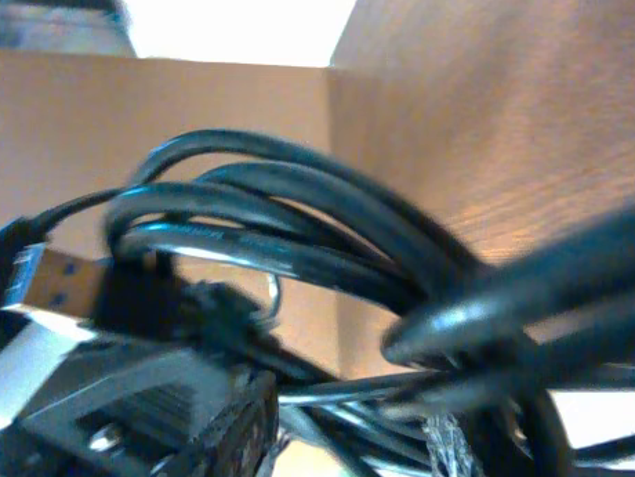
Query: Guess how far pixel x=257, y=28 is from the lens. Use centimetres.
Result: 80.6 cm
Query: Give the depth of pixel x=358, y=350 relative to the camera. Use centimetres.
Result: 75.0 cm
Query: Estimate depth: pixel x=257, y=351. Use centimetres.
Result: 11.6 cm
Query: Nearer to camera: pixel x=82, y=50, or pixel x=89, y=361?
Result: pixel x=89, y=361
